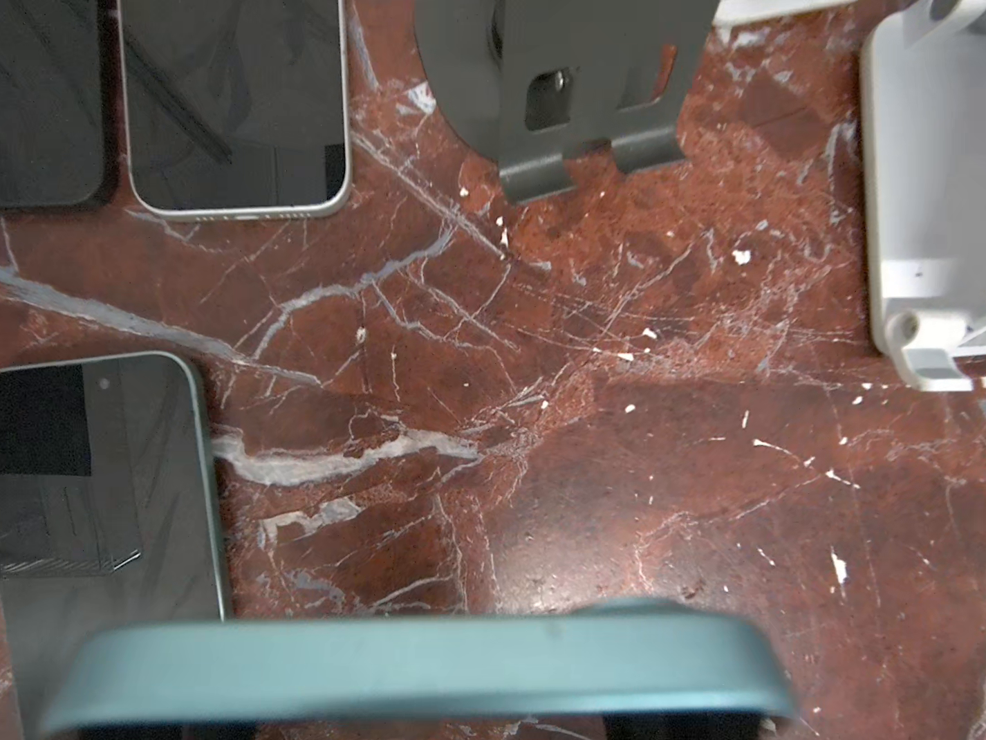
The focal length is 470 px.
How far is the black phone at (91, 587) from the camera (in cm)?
15.2
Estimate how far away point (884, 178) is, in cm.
15.8
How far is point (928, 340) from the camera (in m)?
0.148
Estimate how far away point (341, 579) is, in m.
0.163
